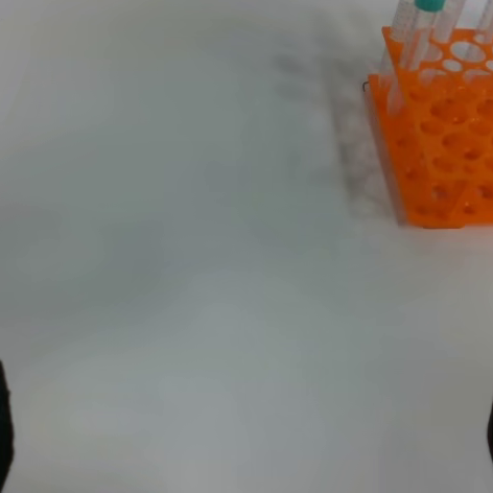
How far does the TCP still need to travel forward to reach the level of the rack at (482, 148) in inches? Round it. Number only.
12
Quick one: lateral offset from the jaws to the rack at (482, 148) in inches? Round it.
right by 6
